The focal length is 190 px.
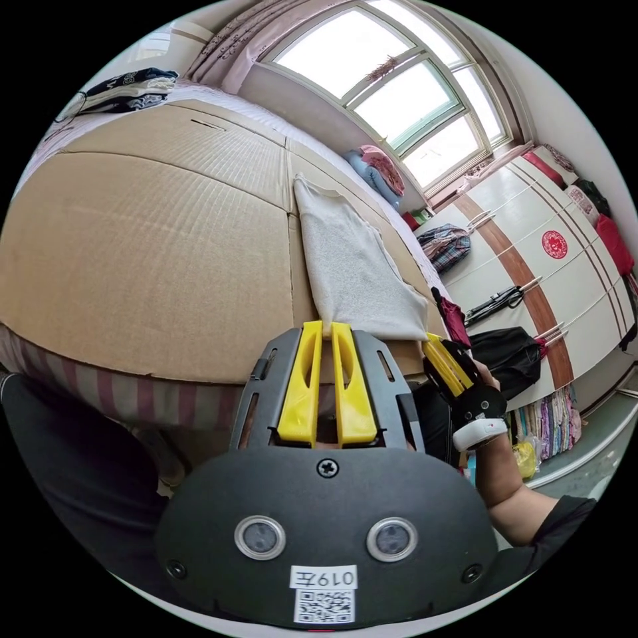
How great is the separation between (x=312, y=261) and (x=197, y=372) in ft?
0.660

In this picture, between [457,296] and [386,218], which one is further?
[457,296]

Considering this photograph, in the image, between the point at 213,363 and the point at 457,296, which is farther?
the point at 457,296

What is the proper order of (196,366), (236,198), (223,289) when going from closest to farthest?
(196,366)
(223,289)
(236,198)

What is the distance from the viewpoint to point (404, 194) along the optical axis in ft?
7.843

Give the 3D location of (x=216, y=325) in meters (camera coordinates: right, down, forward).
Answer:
(-0.097, 0.003, 0.155)

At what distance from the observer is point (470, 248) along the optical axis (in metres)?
1.941

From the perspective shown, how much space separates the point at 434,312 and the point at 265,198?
0.751 m

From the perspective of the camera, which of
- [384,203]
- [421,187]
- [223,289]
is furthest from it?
[421,187]

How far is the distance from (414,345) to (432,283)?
41.25 inches

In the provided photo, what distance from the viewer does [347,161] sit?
5.659ft

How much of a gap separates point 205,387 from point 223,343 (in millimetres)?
41

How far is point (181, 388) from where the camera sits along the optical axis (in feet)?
0.380

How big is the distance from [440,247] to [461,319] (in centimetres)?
152.5

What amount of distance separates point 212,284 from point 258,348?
0.080 meters

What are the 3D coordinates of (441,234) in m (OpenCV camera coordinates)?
(1.640, -1.212, 2.102)

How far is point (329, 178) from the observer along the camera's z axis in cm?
68.3

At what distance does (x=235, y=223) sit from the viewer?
221 mm

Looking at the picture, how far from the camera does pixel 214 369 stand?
0.140 metres

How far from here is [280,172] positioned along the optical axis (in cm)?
40.3

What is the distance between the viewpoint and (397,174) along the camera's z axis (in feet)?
5.496

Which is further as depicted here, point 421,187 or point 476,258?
point 421,187

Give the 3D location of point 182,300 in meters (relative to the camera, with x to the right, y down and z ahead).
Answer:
(-0.127, -0.021, 0.142)
